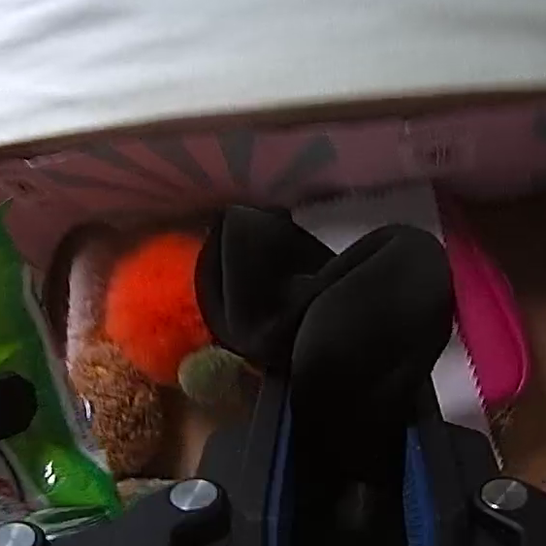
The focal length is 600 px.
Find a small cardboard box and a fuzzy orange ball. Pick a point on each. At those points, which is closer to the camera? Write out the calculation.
Small cardboard box: at (521, 160), depth ≈ 21.7 cm
Fuzzy orange ball: at (154, 322), depth ≈ 24.0 cm
Compare the depths: 21.7 < 24.0
Closer: small cardboard box
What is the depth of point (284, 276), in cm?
12.5
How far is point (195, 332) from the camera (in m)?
0.237
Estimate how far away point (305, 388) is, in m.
0.102
